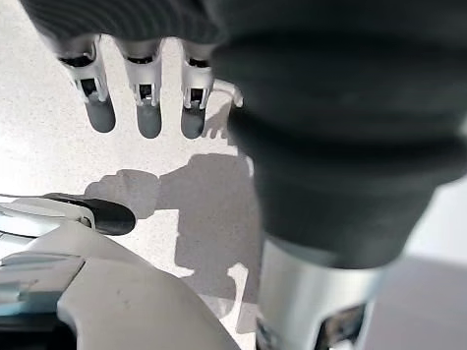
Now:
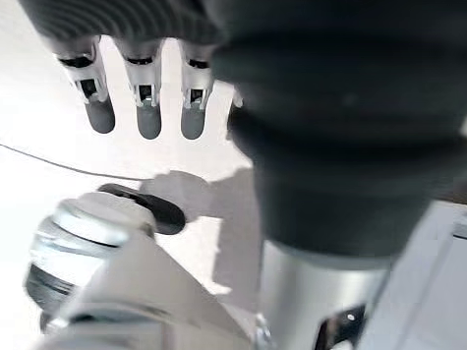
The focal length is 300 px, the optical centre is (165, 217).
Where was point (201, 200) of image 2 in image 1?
[146, 197]
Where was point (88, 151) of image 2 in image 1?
[24, 165]
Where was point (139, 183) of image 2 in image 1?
[82, 189]
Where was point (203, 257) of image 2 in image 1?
[155, 251]
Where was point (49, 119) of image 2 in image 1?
out of view
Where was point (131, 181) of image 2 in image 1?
[73, 188]
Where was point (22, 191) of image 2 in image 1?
out of view
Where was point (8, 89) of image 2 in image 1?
out of view
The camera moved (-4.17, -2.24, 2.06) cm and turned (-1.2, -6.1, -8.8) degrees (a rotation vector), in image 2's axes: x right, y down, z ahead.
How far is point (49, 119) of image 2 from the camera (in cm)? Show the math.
Same point in image 1: out of view, so can't triangulate
Estimated depth ≈ 61.1 cm
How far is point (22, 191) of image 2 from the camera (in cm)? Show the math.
Same point in image 1: out of view, so can't triangulate
Estimated depth ≈ 62.3 cm
